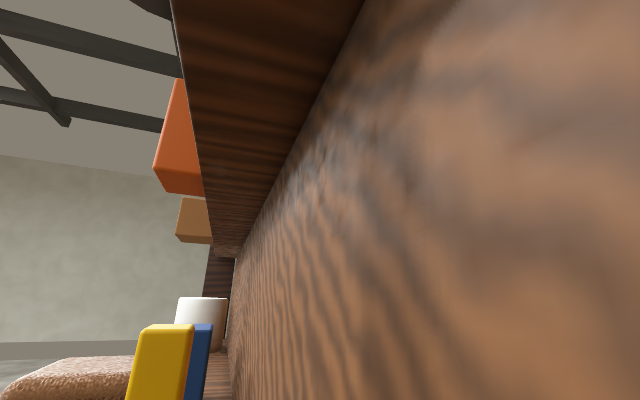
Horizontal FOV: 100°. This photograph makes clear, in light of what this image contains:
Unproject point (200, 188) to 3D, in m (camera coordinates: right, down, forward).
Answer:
(-0.336, -0.032, 0.754)

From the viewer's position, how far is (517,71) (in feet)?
0.288

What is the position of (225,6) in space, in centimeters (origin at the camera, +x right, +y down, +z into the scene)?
(-8.3, -17.0, 23.6)

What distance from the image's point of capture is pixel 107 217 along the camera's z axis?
17.497 feet

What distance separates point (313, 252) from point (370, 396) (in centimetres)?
14.0

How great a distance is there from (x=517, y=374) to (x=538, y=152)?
0.208ft

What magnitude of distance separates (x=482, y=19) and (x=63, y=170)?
7352 millimetres

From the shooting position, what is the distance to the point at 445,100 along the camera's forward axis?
118 mm

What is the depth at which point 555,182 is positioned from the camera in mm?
73

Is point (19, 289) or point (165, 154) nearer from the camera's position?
point (165, 154)

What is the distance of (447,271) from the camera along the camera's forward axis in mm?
104

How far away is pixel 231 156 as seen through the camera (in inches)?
19.77

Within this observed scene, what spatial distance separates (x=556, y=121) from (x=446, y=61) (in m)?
0.062

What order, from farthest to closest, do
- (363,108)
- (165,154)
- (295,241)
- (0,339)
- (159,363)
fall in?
(0,339), (165,154), (159,363), (295,241), (363,108)

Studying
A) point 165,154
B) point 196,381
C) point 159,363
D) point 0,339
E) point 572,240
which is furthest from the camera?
point 0,339

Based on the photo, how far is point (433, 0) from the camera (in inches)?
5.37

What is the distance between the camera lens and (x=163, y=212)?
569.3 centimetres

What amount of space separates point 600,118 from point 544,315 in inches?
2.03

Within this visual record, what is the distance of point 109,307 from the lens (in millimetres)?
4926

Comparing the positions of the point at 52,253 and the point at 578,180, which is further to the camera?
the point at 52,253

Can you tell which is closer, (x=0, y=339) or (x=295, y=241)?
(x=295, y=241)

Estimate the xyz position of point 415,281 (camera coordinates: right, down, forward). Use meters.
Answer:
(0.043, 0.037, 0.120)

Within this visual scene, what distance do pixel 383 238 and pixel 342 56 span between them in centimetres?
20.1
